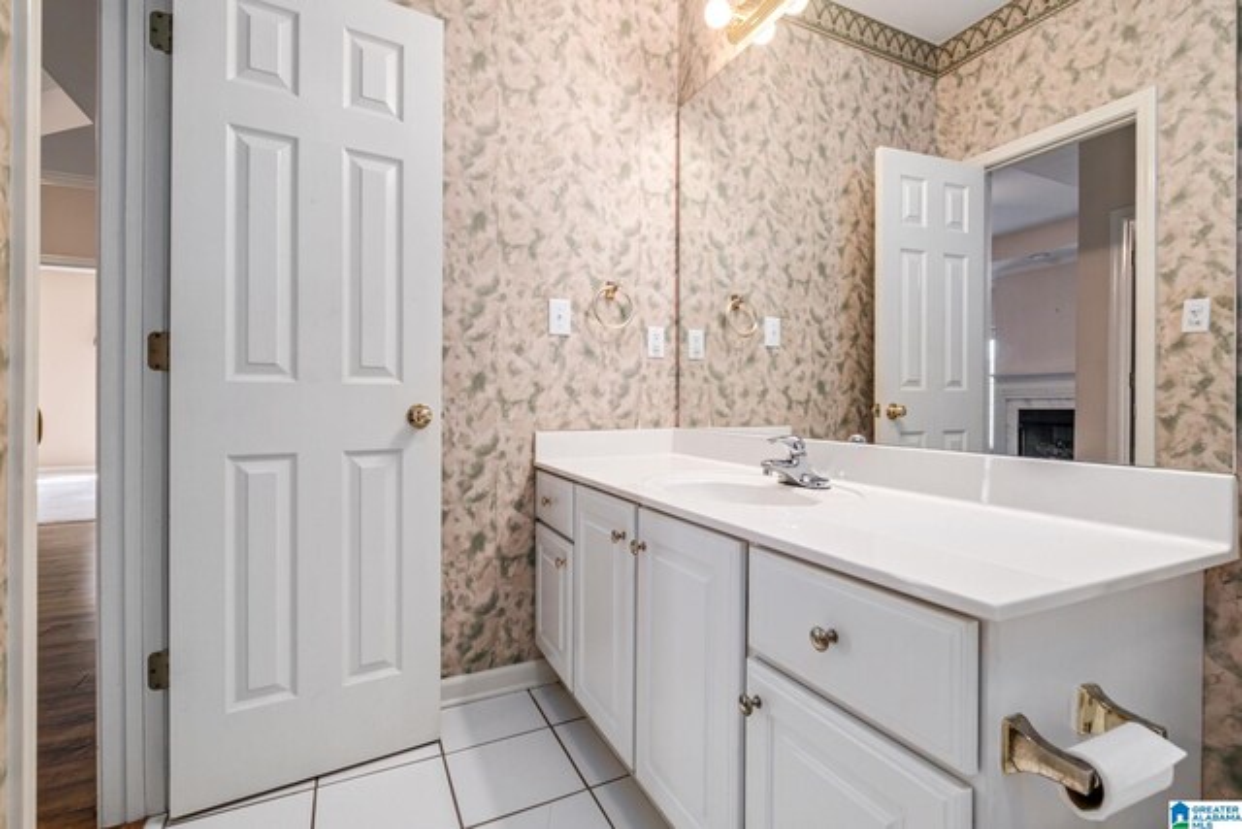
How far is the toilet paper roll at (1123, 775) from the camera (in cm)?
56.7
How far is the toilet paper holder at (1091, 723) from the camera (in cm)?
57.9
